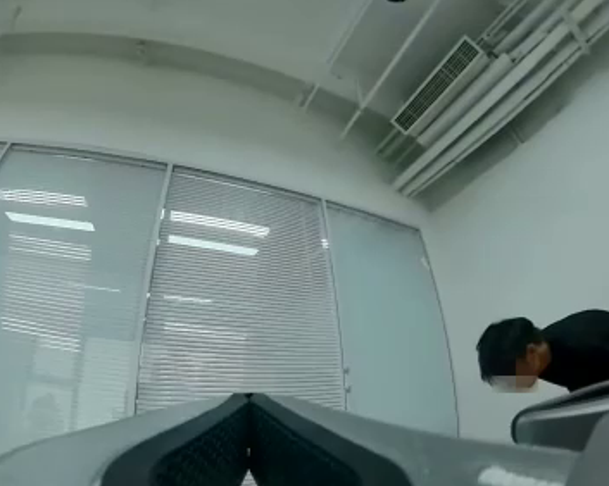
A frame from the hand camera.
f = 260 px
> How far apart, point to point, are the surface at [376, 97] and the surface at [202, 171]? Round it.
Around 1.9m.
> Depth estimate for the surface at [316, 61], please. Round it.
Around 2.1m.
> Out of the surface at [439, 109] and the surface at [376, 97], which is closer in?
The surface at [439, 109].
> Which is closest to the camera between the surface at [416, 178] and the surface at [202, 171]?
The surface at [202, 171].
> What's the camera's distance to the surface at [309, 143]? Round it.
Around 2.3m.
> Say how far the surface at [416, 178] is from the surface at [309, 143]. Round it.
Around 1.1m.
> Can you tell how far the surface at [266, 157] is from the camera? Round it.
Around 1.9m.
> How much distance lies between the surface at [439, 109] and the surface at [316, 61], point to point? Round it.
Around 1.1m.
